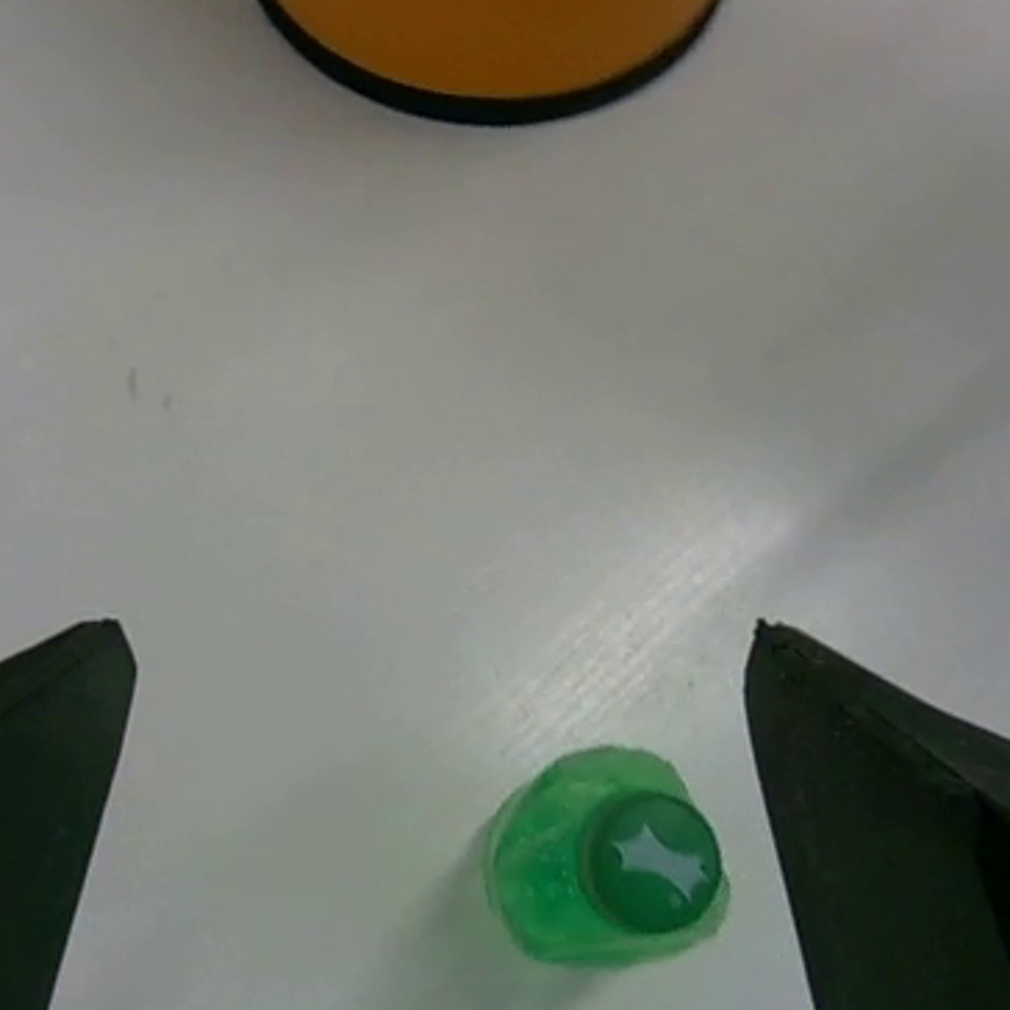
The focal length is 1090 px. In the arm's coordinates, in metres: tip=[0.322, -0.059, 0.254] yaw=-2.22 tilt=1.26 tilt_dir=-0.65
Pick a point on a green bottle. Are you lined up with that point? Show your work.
Green bottle: pixel (606, 875)
Spot straight below the gripper: (469, 839)
Offset right in the picture ≈ 0.032 m
Offset up in the picture ≈ -0.024 m
Picture right, in the arm's axes = (cos(yaw), sin(yaw)) = (cos(-2.22), sin(-2.22)) = (-0.605, -0.797)
Picture up, in the arm's axes = (-sin(yaw), cos(yaw)) = (0.797, -0.605)
Move = offset right × picture right + offset up × picture up = 0.032 × (-0.605, -0.797) + (-0.024) × (0.797, -0.605) = (-0.038, -0.011) m
New position = tip + move = (0.322, -0.059) + (-0.038, -0.011) = (0.284, -0.070) m
Length of the move = √((-0.038)² + (-0.011)²) = 0.040 m
Lined up (within 0.02 m)? 0.040 ≥ 0.02, so no
